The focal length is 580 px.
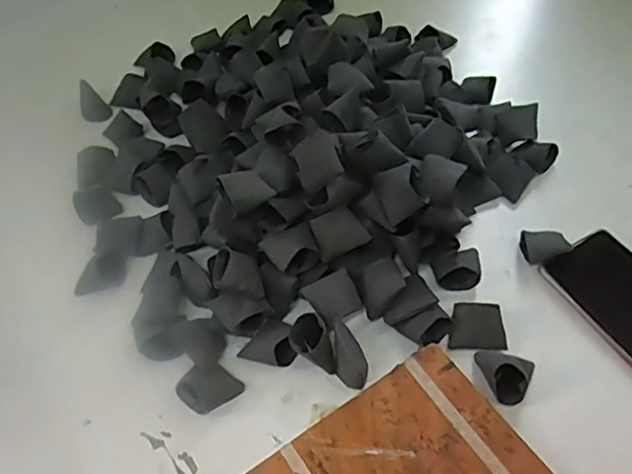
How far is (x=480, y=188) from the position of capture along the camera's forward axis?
0.535 metres

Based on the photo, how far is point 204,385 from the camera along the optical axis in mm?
437

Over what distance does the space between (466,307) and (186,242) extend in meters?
0.238

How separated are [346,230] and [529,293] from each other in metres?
0.162

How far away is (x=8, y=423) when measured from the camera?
43.5 cm

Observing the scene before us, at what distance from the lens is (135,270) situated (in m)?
0.507

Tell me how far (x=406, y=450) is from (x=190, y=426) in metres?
0.156

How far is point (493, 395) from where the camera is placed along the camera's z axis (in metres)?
0.425

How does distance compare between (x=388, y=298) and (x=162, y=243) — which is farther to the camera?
(x=162, y=243)

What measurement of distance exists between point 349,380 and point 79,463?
0.668ft

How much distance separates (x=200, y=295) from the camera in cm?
46.8

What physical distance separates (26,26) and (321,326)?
66.5cm

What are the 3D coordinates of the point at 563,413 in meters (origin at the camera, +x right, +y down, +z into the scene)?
(0.178, 0.126, 0.419)

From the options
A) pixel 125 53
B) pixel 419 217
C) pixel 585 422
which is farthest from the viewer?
pixel 125 53

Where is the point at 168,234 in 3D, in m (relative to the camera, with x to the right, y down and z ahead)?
(-0.129, -0.002, 0.512)

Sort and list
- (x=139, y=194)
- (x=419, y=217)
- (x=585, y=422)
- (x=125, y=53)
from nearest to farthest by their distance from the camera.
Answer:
(x=585, y=422), (x=419, y=217), (x=139, y=194), (x=125, y=53)

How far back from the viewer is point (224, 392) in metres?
0.437

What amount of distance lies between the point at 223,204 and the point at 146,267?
0.326ft

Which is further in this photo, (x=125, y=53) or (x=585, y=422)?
(x=125, y=53)

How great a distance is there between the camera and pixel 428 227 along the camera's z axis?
48.0cm

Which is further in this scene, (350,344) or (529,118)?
(529,118)

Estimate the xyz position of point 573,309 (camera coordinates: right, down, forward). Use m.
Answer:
(0.205, 0.058, 0.463)

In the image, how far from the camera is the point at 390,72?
588 mm
